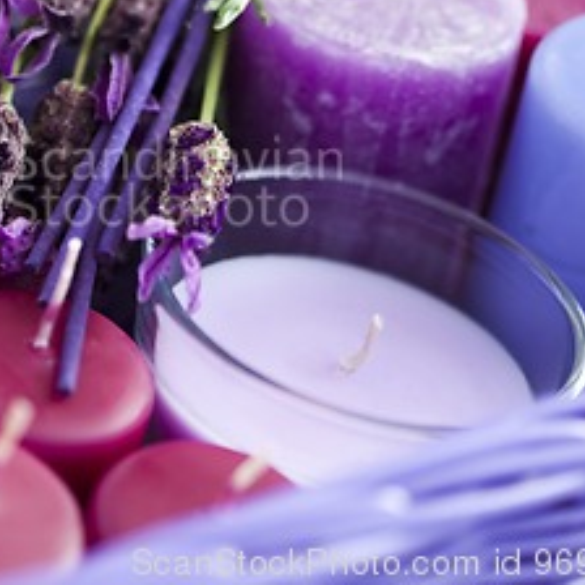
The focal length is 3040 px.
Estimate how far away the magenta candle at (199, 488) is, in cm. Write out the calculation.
Edge pixels: (89, 537), (285, 477)
True size ≈ 3.2 cm
Size in pixels = √((285 − 89)² + (537 − 477)²) = 205 px
Depth = focal length × true size / size in pixels = 3040 × 3.2 / 205 = 47.5 cm
